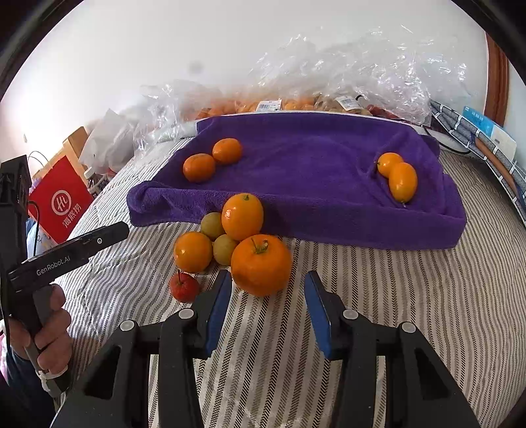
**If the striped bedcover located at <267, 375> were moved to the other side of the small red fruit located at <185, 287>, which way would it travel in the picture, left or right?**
Left

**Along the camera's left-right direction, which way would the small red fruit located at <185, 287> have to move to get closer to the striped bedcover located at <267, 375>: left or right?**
Right

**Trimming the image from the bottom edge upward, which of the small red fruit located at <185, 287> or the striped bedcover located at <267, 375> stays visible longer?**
The small red fruit

